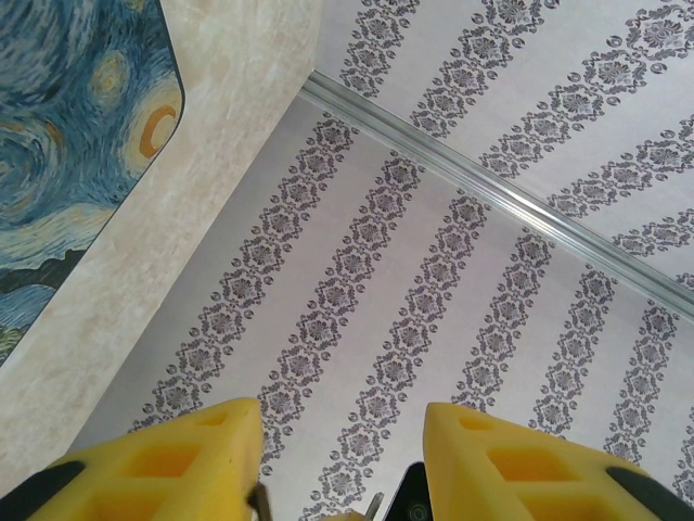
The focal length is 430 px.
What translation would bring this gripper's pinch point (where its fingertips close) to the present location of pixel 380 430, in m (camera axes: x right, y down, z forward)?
(0.060, 0.216, 0.546)

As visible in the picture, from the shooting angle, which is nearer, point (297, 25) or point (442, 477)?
point (442, 477)

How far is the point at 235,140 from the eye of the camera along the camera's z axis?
1.596 feet

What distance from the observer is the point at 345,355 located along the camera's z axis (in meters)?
0.654

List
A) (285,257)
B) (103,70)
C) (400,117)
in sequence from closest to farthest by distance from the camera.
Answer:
(103,70) → (285,257) → (400,117)

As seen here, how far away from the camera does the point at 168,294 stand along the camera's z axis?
2.056 feet

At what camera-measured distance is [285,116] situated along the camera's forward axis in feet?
2.353

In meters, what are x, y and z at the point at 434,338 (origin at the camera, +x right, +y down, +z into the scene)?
(0.152, 0.119, 0.685)

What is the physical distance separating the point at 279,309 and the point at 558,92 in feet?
1.577

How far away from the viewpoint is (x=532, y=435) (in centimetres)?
7.3

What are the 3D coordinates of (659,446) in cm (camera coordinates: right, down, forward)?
(54.2, 30.9, 71.4)

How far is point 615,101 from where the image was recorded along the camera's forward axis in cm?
50.6

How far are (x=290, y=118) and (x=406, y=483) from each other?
2.103ft

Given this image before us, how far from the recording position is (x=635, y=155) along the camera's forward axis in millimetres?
561

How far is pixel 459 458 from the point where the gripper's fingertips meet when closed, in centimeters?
3.2

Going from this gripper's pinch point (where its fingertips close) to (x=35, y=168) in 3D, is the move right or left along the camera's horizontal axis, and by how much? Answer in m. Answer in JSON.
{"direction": "left", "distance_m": 0.074}

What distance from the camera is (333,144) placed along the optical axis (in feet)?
2.373

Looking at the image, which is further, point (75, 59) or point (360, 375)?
point (360, 375)

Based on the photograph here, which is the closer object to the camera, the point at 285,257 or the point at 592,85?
the point at 592,85

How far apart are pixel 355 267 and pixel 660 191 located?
0.450 metres

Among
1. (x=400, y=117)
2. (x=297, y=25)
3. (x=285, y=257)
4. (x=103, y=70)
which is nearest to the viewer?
(x=103, y=70)

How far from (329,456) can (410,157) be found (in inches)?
19.68

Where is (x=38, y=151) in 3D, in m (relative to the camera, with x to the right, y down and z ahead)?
(-0.071, -0.027, 0.100)

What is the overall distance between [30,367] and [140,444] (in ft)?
1.028

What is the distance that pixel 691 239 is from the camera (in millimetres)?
649

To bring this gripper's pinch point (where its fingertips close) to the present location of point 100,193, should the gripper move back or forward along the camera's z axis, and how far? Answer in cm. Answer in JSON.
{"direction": "forward", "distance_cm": 4.0}

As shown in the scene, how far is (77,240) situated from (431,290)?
2.012 ft
